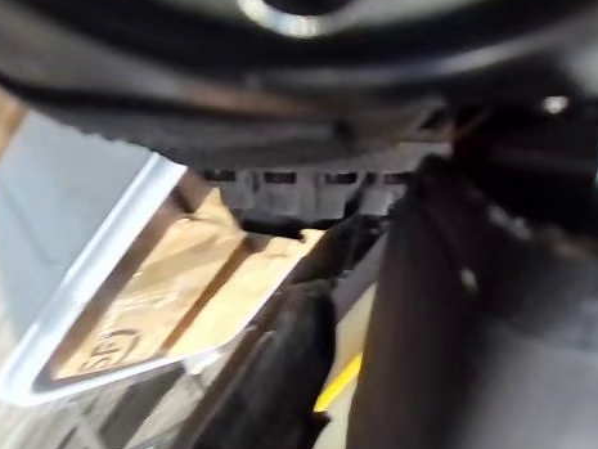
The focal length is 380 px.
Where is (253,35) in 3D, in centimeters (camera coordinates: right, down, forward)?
(-0.5, -2.3, 4.8)

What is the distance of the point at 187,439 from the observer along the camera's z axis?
7.8 cm

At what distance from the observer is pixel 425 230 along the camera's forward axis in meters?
0.060

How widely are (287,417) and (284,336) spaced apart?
0.67 inches

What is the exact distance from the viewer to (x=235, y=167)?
0.242 ft

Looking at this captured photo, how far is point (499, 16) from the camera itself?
4.4cm

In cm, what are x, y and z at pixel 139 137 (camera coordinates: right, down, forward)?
(-2.5, -1.4, 6.1)

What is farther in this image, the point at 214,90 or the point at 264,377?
the point at 264,377

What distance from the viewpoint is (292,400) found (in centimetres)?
8.2

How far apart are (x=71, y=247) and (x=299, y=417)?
469 mm

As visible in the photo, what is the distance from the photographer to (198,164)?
0.235 ft

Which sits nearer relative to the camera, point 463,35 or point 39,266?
point 463,35

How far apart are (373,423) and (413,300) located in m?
0.027

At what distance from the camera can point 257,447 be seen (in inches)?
3.10

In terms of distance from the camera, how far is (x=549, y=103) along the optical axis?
2.04 inches

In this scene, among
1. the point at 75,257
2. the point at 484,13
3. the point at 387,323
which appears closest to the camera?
the point at 484,13

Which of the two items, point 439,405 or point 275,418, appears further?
point 275,418

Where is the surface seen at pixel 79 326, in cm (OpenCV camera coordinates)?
(-28.1, 13.0, 50.4)

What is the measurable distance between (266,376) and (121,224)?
396 millimetres

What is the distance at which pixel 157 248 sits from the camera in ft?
1.590

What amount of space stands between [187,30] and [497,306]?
0.173 ft

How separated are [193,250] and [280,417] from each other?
45.5 cm

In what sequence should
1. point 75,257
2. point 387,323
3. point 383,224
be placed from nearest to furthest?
point 387,323
point 383,224
point 75,257
